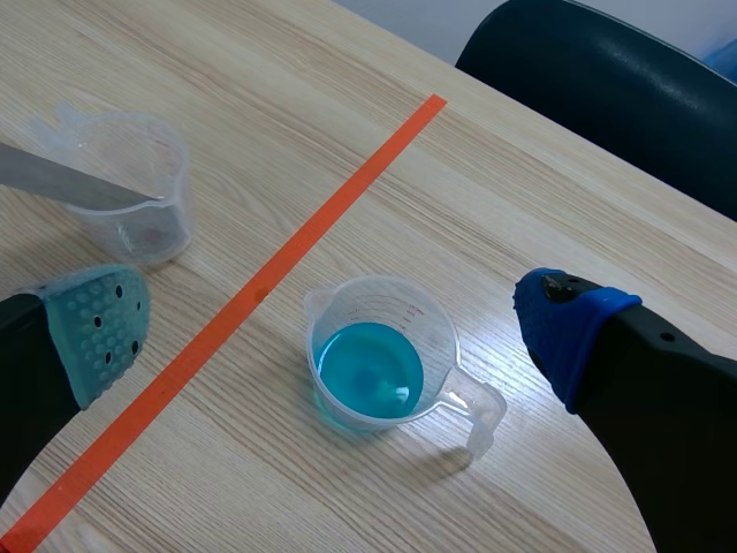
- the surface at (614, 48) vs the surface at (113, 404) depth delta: 21.1 centimeters
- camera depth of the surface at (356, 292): 29.1 centimeters
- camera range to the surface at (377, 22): 103.0 centimeters
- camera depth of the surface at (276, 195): 41.7 centimeters
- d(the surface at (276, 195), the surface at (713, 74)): 51.4 centimeters
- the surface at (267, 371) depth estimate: 33.7 centimeters
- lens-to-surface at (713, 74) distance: 51.1 centimeters
